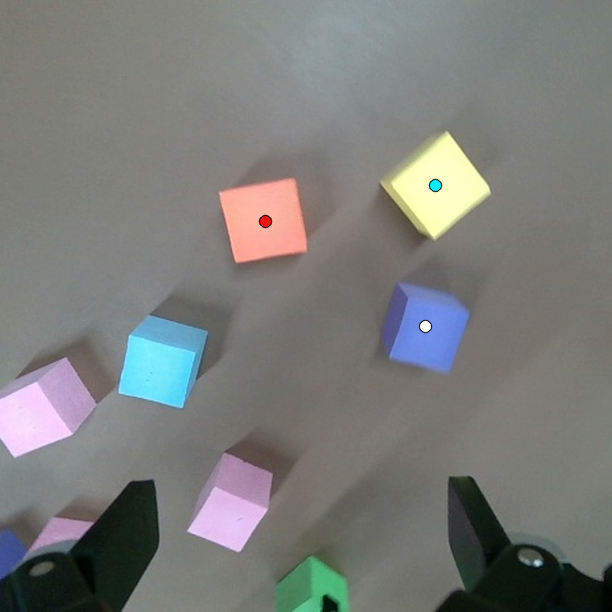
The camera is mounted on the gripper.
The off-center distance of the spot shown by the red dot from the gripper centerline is 1.8 inches left.
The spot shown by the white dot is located 11.8 inches from the end effector's fingertips.
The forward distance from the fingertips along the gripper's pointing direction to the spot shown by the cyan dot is 10.3 inches.
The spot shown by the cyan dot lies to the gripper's right.
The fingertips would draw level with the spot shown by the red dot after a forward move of 10.4 inches.
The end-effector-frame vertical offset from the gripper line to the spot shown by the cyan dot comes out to 5.2 inches up.
